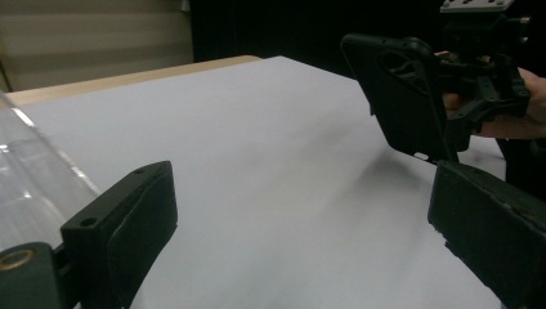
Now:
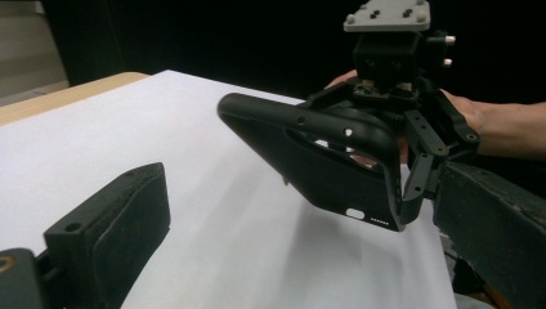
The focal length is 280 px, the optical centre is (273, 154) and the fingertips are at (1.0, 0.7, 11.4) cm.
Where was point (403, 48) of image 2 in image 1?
[484, 25]
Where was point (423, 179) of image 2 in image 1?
[467, 110]
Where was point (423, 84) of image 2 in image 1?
[503, 60]
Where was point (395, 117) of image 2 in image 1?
[469, 81]
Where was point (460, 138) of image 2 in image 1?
[514, 95]
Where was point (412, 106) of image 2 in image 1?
[485, 73]
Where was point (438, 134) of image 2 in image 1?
[497, 92]
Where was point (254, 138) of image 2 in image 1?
[357, 65]
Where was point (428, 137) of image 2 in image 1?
[487, 92]
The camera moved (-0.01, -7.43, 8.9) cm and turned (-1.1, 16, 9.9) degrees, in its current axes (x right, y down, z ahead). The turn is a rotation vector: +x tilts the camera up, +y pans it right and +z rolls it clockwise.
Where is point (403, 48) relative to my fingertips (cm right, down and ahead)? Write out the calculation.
Same point in image 1: (484, 25)
Lens distortion: small
Corrected for the turn = (484, 25) rotated by (1.1, -16, -9.9) degrees = (361, 13)
Parallax in x = 361 − 403 = -42 px
Pixels from centre = 361 − 273 = 88 px
Depth = (focal length × move right − pixels from centre × move ahead) ÷ parallax = (280 × (-0.01) − 88 × 8.9) ÷ (-42) = (-2.8 − 783.2) ÷ (-42) = -786 ÷ (-42) = 18.7 cm
Right of the camera = (x − centre x) × depth ÷ focal length = (403 − 273) × 18.7 ÷ 280 = 8.7 cm
Down from the camera = (y − centre y) × depth ÷ focal length = (48 − 154) × 18.7 ÷ 280 = -7.1 cm
Offset = (right, down, depth) − fingertips = (8.7, -7.1, 18.7) − (1.0, 0.7, 11.4) = (7.7, -7.8, 7.3) cm
Is that point where the fingertips would close? no
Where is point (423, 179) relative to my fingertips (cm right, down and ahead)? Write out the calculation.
Same point in image 1: (467, 110)
Lens distortion: small
Corrected for the turn = (467, 110) rotated by (1.1, -16, -9.9) degrees = (360, 88)
Parallax in y = 88 − 179 = -91 px
Pixels from centre = 88 − 154 = -66 px
Depth = (focal length × move down − pixels from centre × move ahead) ÷ parallax = (280 × (-7.43) − (-66) × 8.9) ÷ (-91) = (-2080.4 − (-587.4)) ÷ (-91) = -1493 ÷ (-91) = 16.4 cm
Right of the camera = (x − centre x) × depth ÷ focal length = (423 − 273) × 16.4 ÷ 280 = 8.8 cm
Down from the camera = (y − centre y) × depth ÷ focal length = (179 − 154) × 16.4 ÷ 280 = 1.5 cm
Offset = (right, down, depth) − fingertips = (8.8, 1.5, 16.4) − (1.0, 0.7, 11.4) = (7.8, 0.8, 5.0) cm
Is that point where the fingertips would close? no
